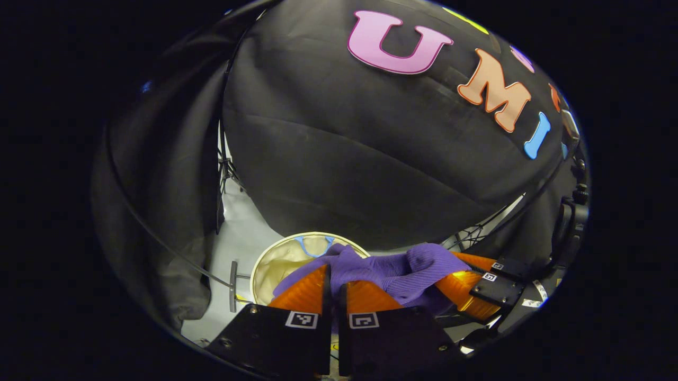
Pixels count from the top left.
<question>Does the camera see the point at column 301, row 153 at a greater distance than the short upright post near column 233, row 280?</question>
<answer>No</answer>
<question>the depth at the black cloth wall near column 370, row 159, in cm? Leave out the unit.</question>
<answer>52</answer>
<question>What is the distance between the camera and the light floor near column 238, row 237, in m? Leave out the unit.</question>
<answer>0.76</answer>
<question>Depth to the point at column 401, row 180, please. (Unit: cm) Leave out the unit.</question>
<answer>56</answer>
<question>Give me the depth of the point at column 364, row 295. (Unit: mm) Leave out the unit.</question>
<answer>100</answer>
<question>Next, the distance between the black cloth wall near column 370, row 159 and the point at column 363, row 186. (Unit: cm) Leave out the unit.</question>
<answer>12</answer>
